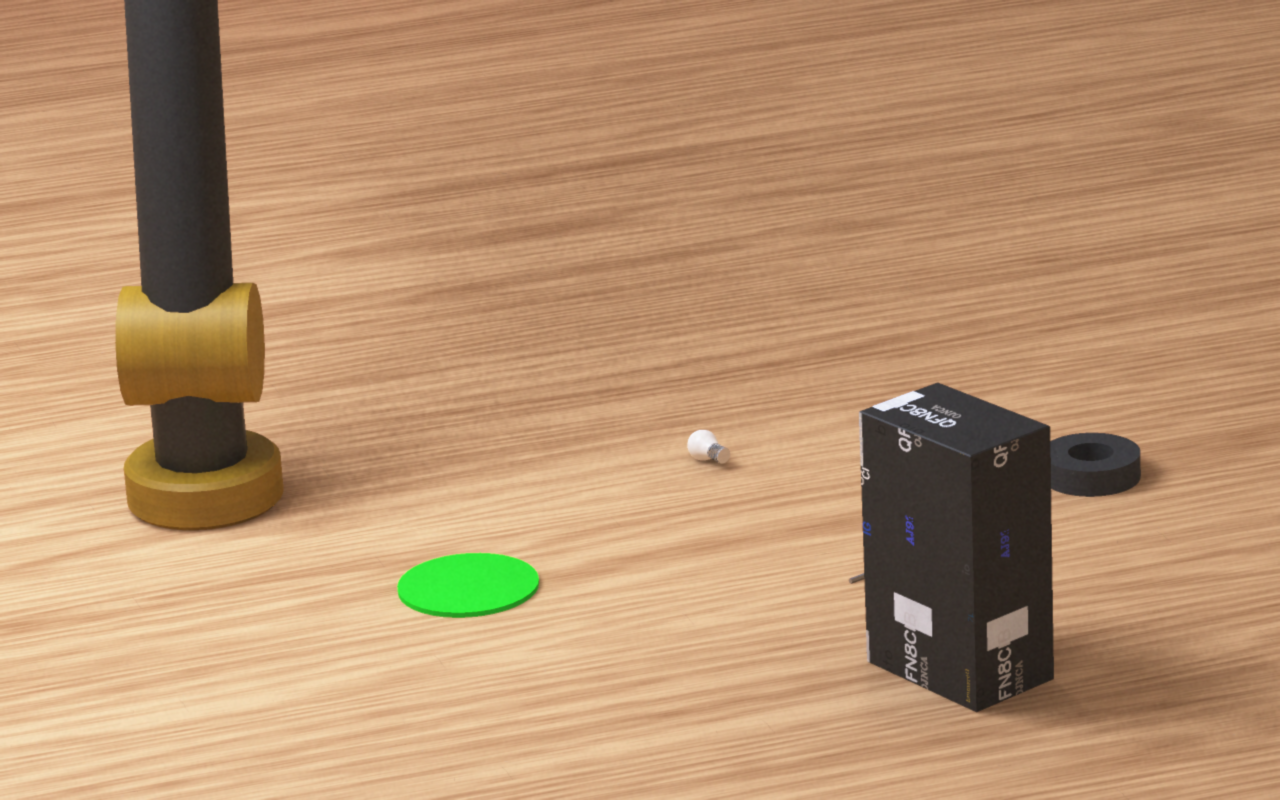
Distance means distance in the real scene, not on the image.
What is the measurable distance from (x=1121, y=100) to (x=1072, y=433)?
74.1 centimetres

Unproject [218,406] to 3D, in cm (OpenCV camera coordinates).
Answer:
(-29.2, 0.4, 302.0)

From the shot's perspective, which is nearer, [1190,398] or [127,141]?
[1190,398]

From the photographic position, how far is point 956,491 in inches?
104.80

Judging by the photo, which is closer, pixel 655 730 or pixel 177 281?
pixel 655 730

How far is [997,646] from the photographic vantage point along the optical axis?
106.43 inches

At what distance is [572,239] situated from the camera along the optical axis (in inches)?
139.02

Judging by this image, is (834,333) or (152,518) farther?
(834,333)

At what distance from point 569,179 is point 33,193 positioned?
1.499 ft

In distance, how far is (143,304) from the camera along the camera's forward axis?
300.2cm

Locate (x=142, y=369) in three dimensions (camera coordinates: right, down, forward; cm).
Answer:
(-34.1, -2.1, 299.4)

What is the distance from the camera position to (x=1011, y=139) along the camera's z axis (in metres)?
3.71

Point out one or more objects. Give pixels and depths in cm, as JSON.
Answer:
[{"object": "box", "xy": [957, 545], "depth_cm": 267.6}]

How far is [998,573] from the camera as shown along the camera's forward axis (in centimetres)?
268.6

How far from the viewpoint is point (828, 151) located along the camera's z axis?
370.0cm

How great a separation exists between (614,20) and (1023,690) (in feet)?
4.82

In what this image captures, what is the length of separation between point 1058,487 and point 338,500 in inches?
19.83

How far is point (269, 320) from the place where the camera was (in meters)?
3.40
